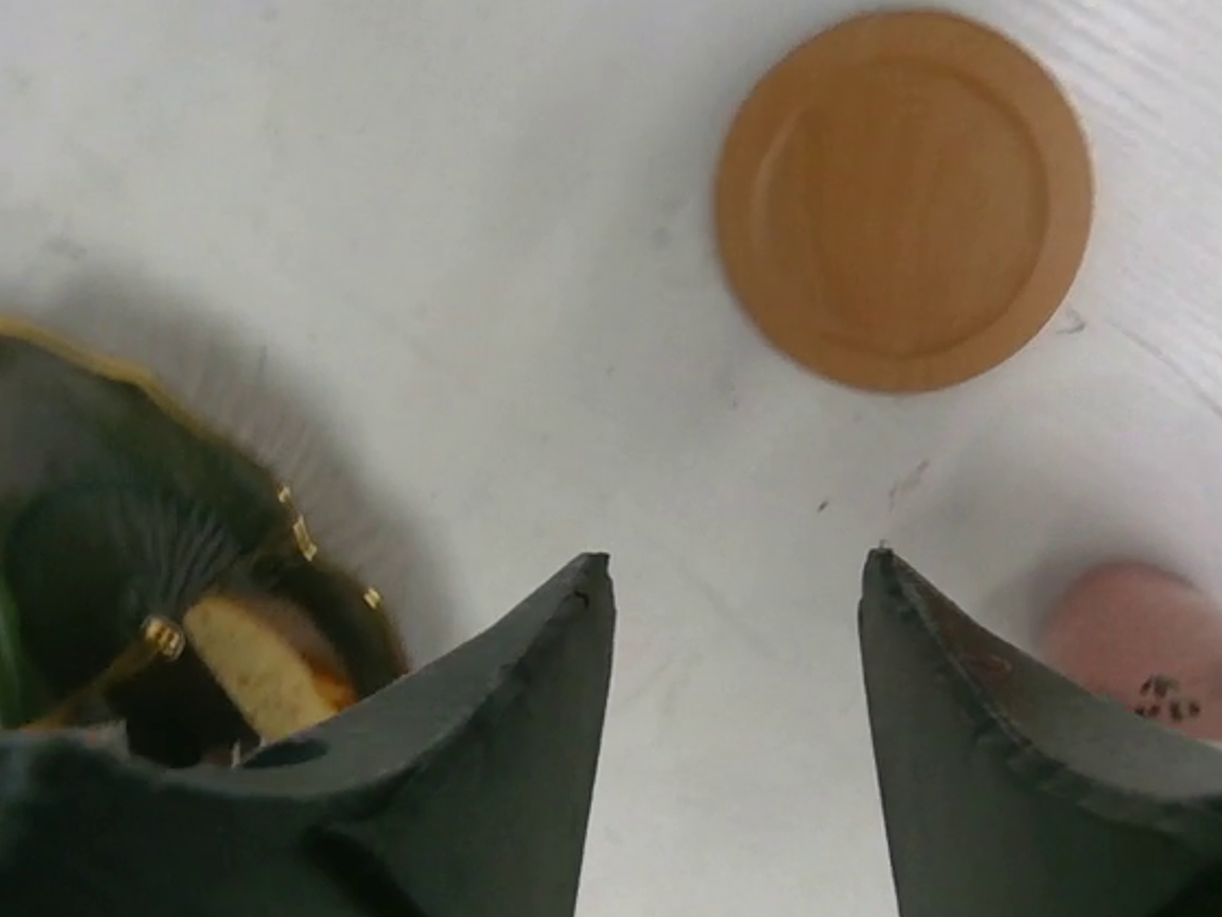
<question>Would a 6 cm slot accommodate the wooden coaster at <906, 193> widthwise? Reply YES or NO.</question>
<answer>NO</answer>
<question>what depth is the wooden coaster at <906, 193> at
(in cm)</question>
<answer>22.7</answer>
